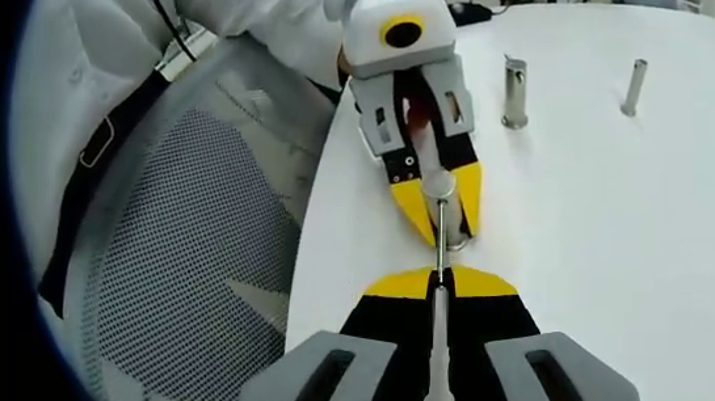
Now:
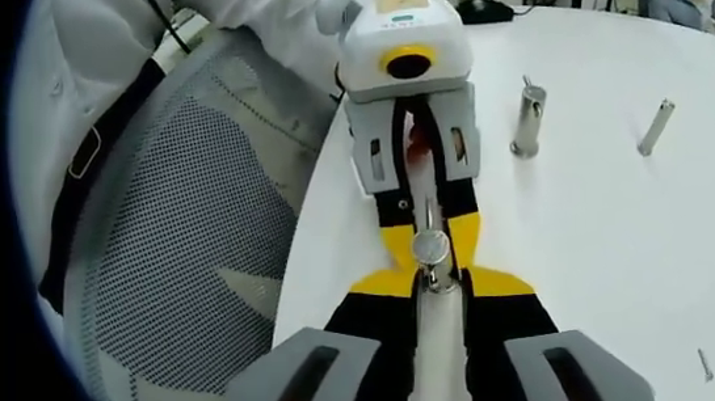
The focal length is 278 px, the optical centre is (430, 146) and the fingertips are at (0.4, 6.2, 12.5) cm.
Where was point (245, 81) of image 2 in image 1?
[249, 92]
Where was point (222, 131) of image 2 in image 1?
[226, 140]
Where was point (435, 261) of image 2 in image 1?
[445, 194]
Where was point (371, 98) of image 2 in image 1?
[373, 73]
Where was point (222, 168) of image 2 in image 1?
[227, 177]
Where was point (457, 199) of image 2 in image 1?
[457, 158]
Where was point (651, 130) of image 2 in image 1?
[631, 90]
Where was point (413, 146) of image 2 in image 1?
[412, 123]
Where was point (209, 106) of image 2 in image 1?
[214, 115]
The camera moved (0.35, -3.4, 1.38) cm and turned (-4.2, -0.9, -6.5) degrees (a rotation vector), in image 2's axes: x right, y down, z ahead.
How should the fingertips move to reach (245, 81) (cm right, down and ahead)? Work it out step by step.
Match in image 1: (249, 92)
Lens distortion: too large to triangulate
Depth by eye ≈ 23.5 cm
Right of the camera ≈ -19.0 cm
Down from the camera ≈ -6.7 cm
Offset = (right, down, depth) - fingertips = (-19.0, -6.7, 23.5) - (0.4, 6.2, 12.5) = (-19.4, -12.9, 11.0) cm
Between the fingers? no
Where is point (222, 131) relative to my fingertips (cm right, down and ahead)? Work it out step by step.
Match in image 1: (226, 140)
Lens distortion: too large to triangulate
Depth by eye ≈ 21.0 cm
Right of the camera ≈ -19.8 cm
Down from the camera ≈ -1.4 cm
Offset = (right, down, depth) - fingertips = (-19.8, -1.4, 21.0) - (0.4, 6.2, 12.5) = (-20.2, -7.6, 8.5) cm
Between the fingers? no
